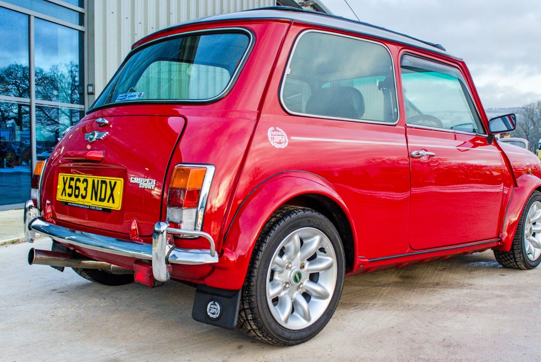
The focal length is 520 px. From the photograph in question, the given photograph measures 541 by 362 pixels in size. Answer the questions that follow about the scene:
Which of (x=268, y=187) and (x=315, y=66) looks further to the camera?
(x=315, y=66)

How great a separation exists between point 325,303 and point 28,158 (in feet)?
23.2

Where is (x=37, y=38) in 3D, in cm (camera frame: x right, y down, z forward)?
(-384, -234, 852)

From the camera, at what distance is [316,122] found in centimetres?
293

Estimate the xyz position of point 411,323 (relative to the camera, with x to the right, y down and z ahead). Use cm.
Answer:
(86, 87, 317)

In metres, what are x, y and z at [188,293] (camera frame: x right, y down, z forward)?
(-0.60, 0.81, 3.76)

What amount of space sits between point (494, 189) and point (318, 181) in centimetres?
198

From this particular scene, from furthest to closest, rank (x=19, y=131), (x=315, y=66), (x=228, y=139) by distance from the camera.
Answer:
1. (x=19, y=131)
2. (x=315, y=66)
3. (x=228, y=139)

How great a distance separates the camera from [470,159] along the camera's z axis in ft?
12.5

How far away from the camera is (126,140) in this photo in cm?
274

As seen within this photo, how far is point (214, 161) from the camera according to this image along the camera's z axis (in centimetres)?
245

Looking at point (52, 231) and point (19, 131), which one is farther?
point (19, 131)

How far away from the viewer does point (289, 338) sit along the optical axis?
8.78 feet

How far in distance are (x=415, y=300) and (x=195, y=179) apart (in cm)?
203

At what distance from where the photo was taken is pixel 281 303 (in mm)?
2694

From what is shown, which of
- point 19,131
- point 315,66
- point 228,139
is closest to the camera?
point 228,139

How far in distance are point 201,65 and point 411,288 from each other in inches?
91.8

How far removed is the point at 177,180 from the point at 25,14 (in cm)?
728

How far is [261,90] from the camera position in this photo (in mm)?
2749

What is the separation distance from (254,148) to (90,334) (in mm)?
1452

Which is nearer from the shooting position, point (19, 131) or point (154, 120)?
point (154, 120)

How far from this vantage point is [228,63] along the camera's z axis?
9.39 ft

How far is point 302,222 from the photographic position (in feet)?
8.82
